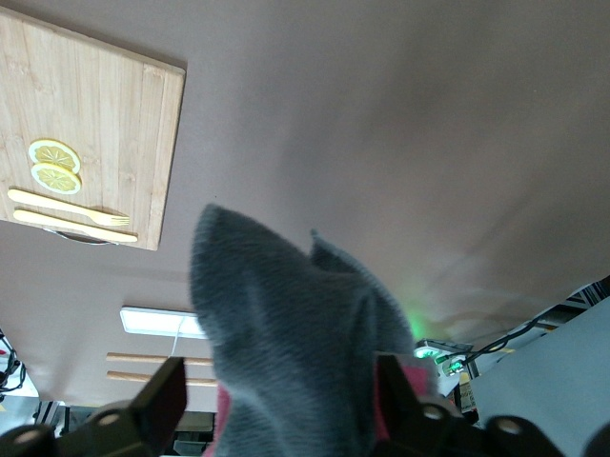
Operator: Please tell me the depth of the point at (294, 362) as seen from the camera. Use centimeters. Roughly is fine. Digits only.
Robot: 14
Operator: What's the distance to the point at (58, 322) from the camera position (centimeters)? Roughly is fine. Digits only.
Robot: 86
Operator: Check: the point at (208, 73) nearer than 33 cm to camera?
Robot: no
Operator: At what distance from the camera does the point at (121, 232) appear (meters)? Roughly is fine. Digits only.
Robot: 0.60
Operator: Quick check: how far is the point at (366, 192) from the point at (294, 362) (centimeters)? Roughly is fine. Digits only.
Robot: 45
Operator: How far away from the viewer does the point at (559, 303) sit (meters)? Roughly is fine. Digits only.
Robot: 0.84
